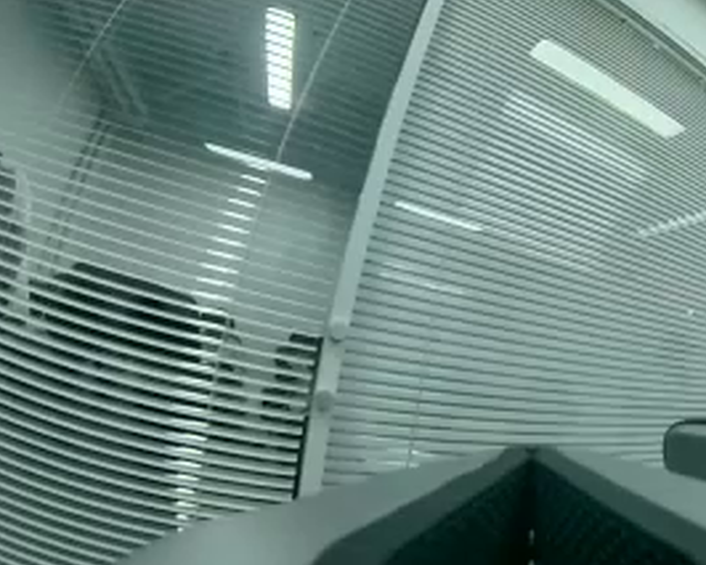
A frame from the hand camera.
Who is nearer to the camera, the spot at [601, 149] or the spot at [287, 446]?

The spot at [287, 446].

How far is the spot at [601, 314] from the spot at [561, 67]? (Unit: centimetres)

56.8 centimetres.

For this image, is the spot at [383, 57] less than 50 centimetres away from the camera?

No.

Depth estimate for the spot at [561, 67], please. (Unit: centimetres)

73.7 centimetres.

